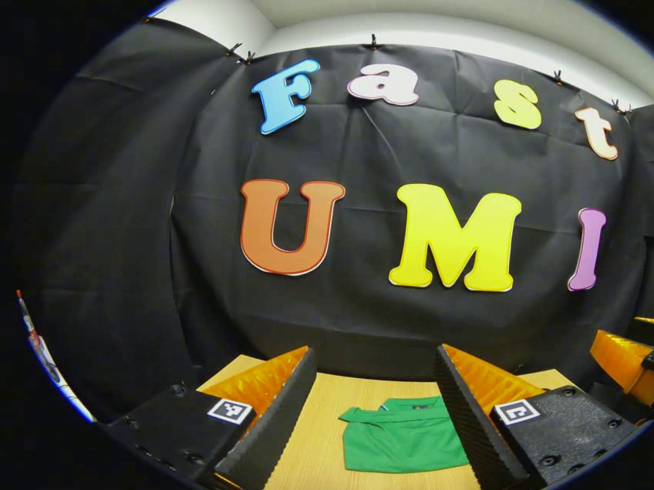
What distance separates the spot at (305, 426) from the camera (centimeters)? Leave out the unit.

39.3

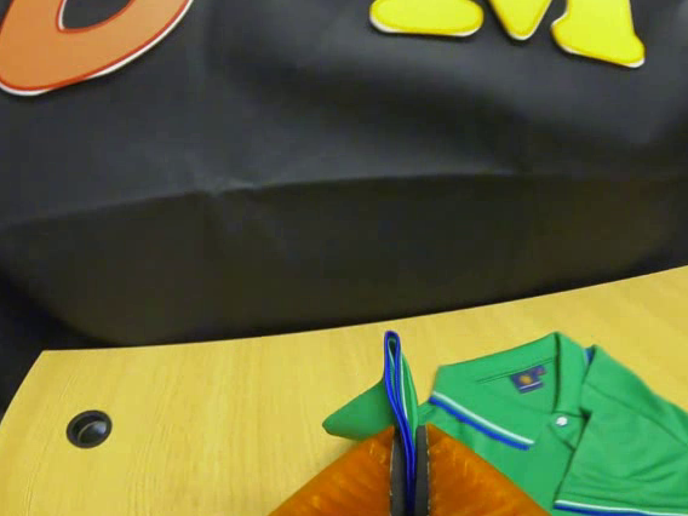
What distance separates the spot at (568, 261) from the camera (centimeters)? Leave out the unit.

41.2

